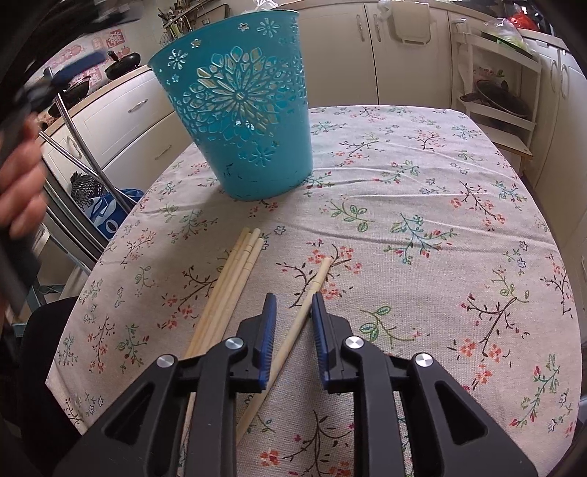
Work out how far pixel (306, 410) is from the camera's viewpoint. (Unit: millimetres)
93 mm.
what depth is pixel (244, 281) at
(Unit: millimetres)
153 mm.
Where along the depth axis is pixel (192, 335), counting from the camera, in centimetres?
13.4 cm.
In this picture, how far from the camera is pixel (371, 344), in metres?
0.078 m.
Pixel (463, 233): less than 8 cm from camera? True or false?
False.
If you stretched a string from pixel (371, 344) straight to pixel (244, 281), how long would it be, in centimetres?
10.0 cm.
